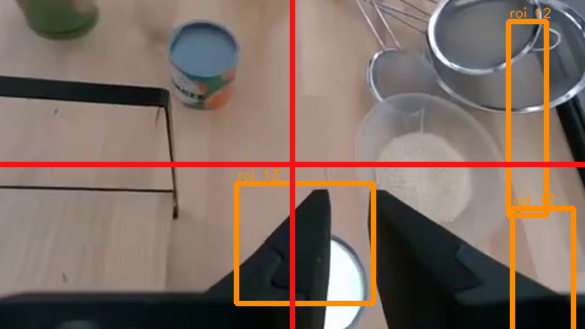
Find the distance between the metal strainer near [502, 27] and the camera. approx. 457 mm
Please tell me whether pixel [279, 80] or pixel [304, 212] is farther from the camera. pixel [279, 80]
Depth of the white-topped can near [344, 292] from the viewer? approx. 267 mm
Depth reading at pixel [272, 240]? approx. 78 mm
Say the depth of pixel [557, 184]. approx. 461 mm
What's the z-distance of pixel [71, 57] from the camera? approx. 408 mm
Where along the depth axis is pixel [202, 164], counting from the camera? approx. 388 mm
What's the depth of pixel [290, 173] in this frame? approx. 402 mm
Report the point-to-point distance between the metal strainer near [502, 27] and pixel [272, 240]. approx. 485 mm
